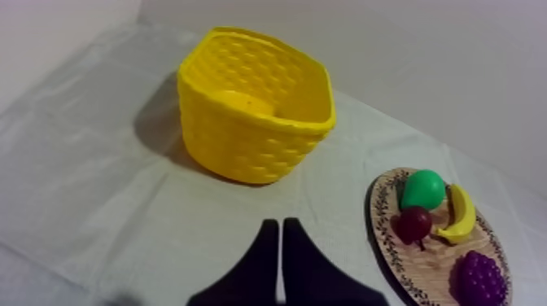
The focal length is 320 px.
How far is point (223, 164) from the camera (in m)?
0.370
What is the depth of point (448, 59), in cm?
61.3
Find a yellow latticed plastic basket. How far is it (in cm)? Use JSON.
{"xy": [253, 133], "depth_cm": 32.7}
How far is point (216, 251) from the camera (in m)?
0.314
